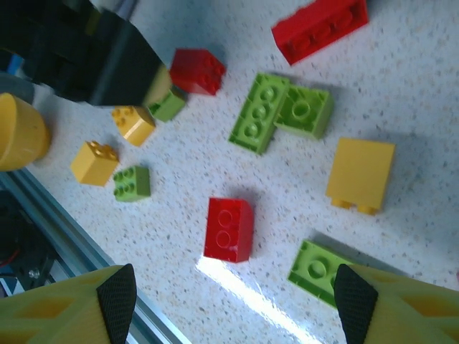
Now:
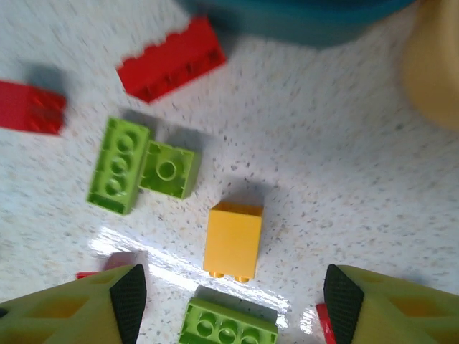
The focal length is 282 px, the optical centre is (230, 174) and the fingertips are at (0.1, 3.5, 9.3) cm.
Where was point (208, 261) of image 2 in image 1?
[331, 190]
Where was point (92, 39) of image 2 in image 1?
[252, 21]
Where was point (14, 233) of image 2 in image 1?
[168, 171]
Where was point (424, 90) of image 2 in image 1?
out of view
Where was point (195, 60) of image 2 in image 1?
[339, 18]
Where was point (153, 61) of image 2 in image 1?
[300, 21]
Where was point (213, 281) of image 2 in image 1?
[330, 227]
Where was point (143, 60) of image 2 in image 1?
[292, 20]
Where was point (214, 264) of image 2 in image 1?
[336, 193]
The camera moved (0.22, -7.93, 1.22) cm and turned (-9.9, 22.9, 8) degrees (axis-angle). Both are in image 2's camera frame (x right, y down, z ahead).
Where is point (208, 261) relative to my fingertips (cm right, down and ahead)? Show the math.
Match in image 1: (331, 190)
Lens distortion: small
Corrected for the turn = (331, 190) rotated by (9.9, -22.9, -8) degrees = (212, 135)
Shift in y = 135 - 261 = -126 px
Pixels from centre = 135 - 174 = -39 px
Depth = (focal length × move down - pixels from centre × move ahead) / shift = (282 × (-7.93) - (-39) × 1.22) / (-126) = (-2236.26 - (-47.58)) / (-126) = -2188.68 / (-126) = 17.4 cm
Right of the camera = (x - centre x) × depth / focal length = (208 - 230) × 17.4 / 282 = -1.4 cm
Down from the camera = (y - centre y) × depth / focal length = (261 - 174) × 17.4 / 282 = 5.4 cm
From the fingertips = (right, down, depth) - fingertips = (-1.4, 5.4, 17.4) - (0.1, 3.5, 9.3) = (-1.5, 1.9, 8.1) cm
Is that point where the fingertips would close? no
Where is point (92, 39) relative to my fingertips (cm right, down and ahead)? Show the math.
Match in image 1: (252, 21)
Lens distortion: small
Corrected for the turn = (252, 21) rotated by (9.9, -22.9, -8) degrees = (101, -58)
Shift in y = -58 - 39 = -97 px
Pixels from centre = -58 - 174 = -232 px
Depth = (focal length × move down - pixels from centre × move ahead) / shift = (282 × (-7.93) - (-232) × 1.22) / (-97) = (-2236.26 - (-283.04)) / (-97) = -1953.22 / (-97) = 20.1 cm
Right of the camera ≈ -10.0 cm
Down from the camera ≈ -9.9 cm
From the fingertips = (right, down, depth) - fingertips = (-10.0, -9.9, 20.1) - (0.1, 3.5, 9.3) = (-10.1, -13.4, 10.8) cm
Is that point where the fingertips would close? no
